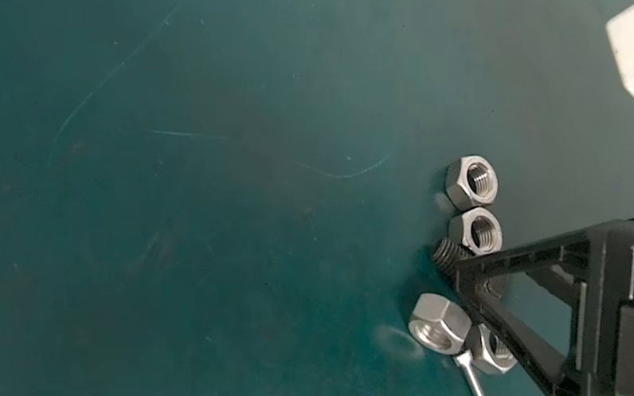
Depth-wise, pixel (616,243) or pixel (269,392): which comes first? Answer: pixel (616,243)
I'd like to know which is nearer the camera: pixel (180,353) or pixel (406,152). Answer: pixel (180,353)
What distance separates pixel (275,296) from the camera (centimetres)? No need to be exact. Digits only. Answer: 20
Please report how much more distance separates the camera from pixel (336,37) than from pixel (92,138). Give it in centimetres. No need to be exact. Digits only. Answer: 6
